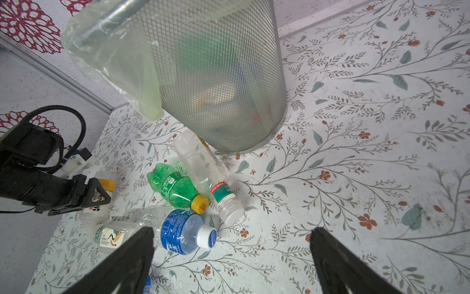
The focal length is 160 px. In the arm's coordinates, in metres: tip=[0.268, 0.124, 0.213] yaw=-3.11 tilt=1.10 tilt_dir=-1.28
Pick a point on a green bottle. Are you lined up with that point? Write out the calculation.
Green bottle: pixel (175, 187)
Where the gripper would land, going straight down: (292, 248)
Gap right in the picture: about -0.190 m
Gap up in the picture: about 0.097 m
Picture right, in the arm's axes = (cos(yaw), sin(yaw)) = (cos(-3.11), sin(-3.11)) = (-1.000, -0.032)
Picture up, in the arm's axes = (-sin(yaw), cos(yaw)) = (0.032, -1.000)
Move = gap right * picture right + gap up * picture up = -0.190 * (-1.000, -0.032) + 0.097 * (0.032, -1.000) = (0.193, -0.091) m
Goal = tip + move = (0.268, 0.124) + (0.193, -0.091) = (0.461, 0.033) m
Length of the move = sqrt(0.193^2 + (-0.091)^2) = 0.213 m
Lined up (within 0.02 m)? 0.213 >= 0.02, so no
